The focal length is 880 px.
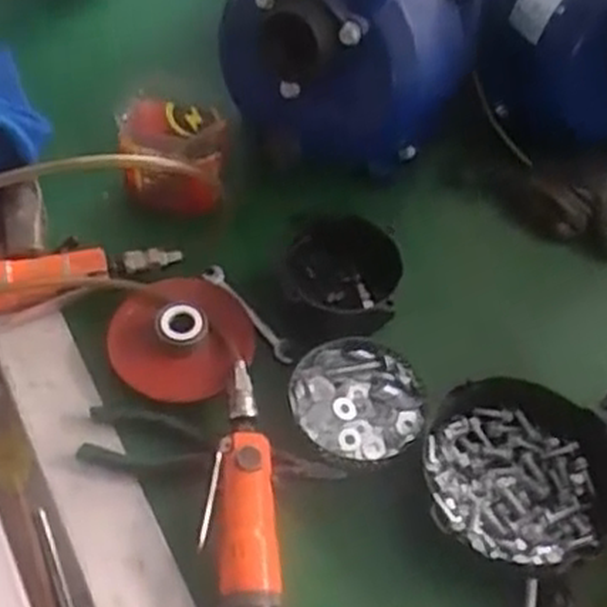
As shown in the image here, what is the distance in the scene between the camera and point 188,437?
25.72 inches

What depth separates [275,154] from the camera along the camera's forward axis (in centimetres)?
77.2

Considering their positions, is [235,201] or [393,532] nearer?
[393,532]

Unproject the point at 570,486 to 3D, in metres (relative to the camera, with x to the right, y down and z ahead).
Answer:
(0.194, 0.134, 0.654)

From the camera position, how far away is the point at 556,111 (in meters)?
0.786

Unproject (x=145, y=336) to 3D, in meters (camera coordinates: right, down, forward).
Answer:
(-0.122, 0.025, 0.680)

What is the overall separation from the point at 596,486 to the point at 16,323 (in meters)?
0.463

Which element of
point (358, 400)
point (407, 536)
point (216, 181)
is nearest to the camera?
point (407, 536)

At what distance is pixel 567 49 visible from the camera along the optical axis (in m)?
0.740

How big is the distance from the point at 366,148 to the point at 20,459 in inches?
37.63

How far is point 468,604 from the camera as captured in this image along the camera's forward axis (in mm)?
599

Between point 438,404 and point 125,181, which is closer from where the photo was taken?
point 438,404

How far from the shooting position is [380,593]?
0.615 metres

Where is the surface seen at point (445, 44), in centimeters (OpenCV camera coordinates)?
(11.2, -20.5, 70.7)

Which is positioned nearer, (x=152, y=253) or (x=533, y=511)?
(x=533, y=511)

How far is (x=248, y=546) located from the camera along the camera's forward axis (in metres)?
0.583

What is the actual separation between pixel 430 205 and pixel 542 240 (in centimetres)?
10.3

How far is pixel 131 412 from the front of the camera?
2.192ft

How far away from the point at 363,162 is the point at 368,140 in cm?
2.6

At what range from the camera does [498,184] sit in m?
0.754

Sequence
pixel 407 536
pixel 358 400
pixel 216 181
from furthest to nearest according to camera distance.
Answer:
pixel 216 181 > pixel 358 400 > pixel 407 536

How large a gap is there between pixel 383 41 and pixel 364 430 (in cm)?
29.3

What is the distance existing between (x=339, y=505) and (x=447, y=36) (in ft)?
1.222
